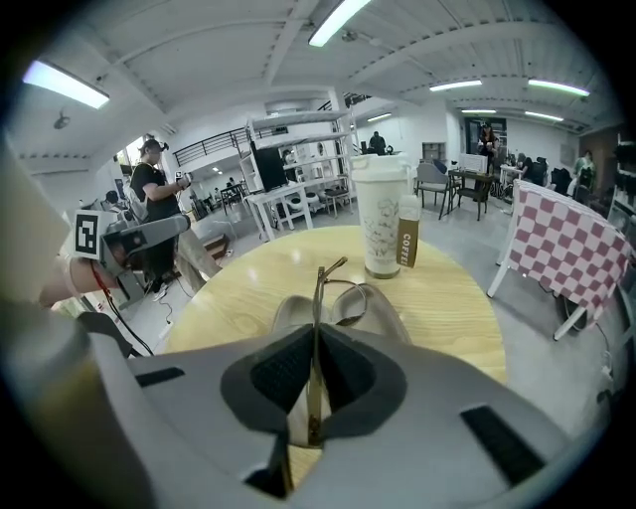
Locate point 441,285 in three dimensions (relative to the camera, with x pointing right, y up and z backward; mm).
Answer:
(211, -57, -207)

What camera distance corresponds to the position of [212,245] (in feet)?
7.963

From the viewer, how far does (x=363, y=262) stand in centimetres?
30.7

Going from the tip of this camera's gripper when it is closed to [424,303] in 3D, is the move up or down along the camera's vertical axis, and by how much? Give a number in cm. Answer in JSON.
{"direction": "down", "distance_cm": 2.6}

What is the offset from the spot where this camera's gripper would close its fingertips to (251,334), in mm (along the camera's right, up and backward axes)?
(-98, -80, -107)

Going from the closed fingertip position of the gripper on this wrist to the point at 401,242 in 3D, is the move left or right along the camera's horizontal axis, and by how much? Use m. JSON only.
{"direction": "right", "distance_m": 0.123}

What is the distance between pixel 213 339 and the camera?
21.1cm

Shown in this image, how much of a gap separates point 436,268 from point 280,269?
33.0 centimetres

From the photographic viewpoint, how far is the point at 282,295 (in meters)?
0.275

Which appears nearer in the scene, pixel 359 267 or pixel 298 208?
pixel 359 267

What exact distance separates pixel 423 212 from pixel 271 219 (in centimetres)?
270.8

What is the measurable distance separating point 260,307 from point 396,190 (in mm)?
282

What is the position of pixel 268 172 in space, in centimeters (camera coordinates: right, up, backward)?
(-54.9, 91.1, -155.8)

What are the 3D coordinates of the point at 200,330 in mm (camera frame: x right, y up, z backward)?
(-226, -152, -228)

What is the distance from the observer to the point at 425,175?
5.341 feet

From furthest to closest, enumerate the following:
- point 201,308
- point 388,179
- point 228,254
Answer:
point 228,254 > point 201,308 > point 388,179

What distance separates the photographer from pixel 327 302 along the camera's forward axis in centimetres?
24.0

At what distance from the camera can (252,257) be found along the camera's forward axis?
0.417 meters

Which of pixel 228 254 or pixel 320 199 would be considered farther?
pixel 320 199

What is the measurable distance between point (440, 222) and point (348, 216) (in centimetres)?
144.2

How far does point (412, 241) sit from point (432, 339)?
13.2cm

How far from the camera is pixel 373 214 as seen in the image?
0.191 meters

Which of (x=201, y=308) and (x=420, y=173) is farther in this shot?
(x=420, y=173)

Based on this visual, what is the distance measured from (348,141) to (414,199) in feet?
11.723

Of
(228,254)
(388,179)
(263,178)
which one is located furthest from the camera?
(228,254)

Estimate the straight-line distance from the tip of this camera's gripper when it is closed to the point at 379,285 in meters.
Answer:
0.181

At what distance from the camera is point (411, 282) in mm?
232
